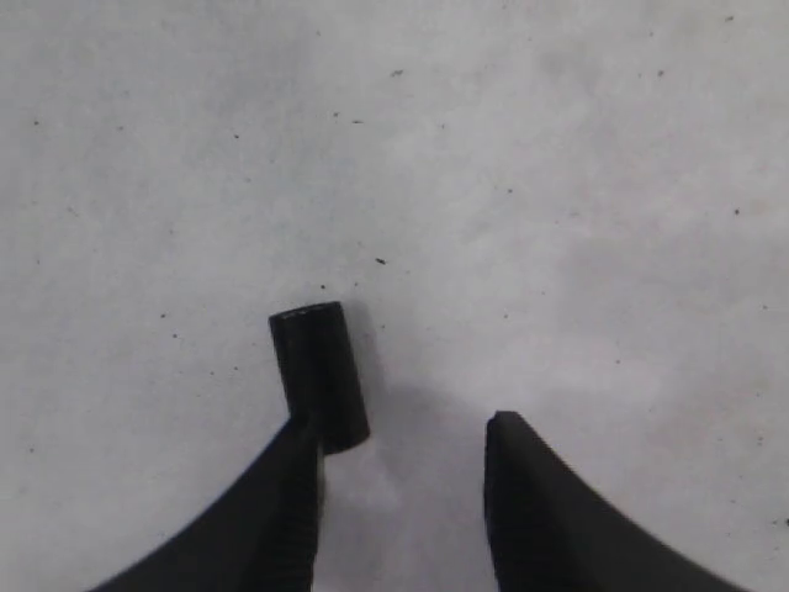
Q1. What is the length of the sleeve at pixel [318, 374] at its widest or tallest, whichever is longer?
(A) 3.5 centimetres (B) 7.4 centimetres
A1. A

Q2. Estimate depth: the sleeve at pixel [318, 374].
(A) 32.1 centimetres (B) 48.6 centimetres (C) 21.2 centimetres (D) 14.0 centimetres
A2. D

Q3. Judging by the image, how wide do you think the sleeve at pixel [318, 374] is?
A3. 1.7 centimetres

